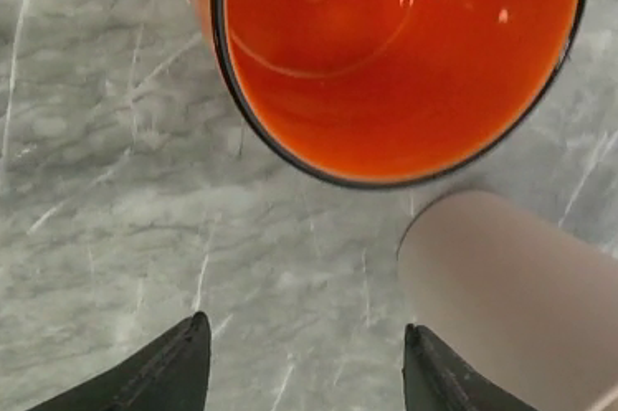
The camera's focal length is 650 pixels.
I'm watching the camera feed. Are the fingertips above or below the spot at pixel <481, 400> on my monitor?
above
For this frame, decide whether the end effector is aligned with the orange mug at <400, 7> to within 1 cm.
no
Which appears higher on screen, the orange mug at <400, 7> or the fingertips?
the orange mug at <400, 7>
